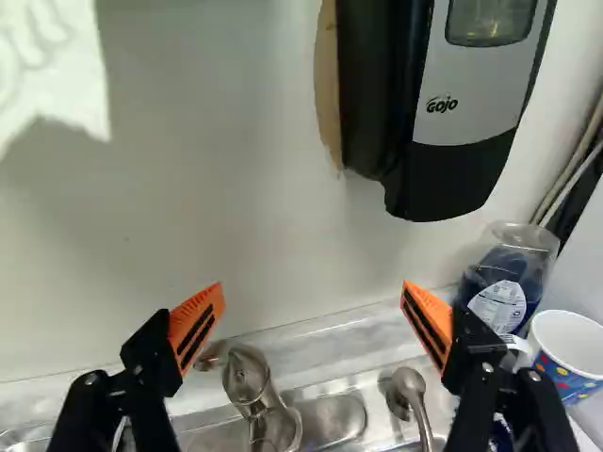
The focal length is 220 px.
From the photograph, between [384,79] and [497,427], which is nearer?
[384,79]

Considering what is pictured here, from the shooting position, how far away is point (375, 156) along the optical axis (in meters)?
0.180

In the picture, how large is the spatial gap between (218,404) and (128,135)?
40.2cm

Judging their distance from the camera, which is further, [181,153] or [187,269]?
[187,269]

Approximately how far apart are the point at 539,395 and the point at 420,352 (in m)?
0.361

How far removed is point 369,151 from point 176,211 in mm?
207

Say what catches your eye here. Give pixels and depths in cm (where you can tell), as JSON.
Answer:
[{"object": "small spout", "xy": [410, 392], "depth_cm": 30.1}, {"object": "faucet", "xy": [253, 380], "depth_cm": 23.2}, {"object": "patterned paper cup", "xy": [568, 353]}]

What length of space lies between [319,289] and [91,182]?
0.965 ft

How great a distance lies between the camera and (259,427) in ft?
0.740

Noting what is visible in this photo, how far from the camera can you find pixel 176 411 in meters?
0.362

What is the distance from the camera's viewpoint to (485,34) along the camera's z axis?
121mm

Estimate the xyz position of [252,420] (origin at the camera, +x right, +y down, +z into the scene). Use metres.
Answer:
(-0.060, 0.196, 0.237)

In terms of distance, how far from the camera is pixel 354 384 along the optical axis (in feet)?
1.222

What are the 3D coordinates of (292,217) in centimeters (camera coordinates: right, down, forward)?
(-2.1, -2.1, 27.3)

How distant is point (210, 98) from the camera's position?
0.641 feet

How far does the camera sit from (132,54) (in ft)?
0.558

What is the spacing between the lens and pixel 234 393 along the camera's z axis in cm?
22.7

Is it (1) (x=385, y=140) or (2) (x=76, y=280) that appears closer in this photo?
(1) (x=385, y=140)
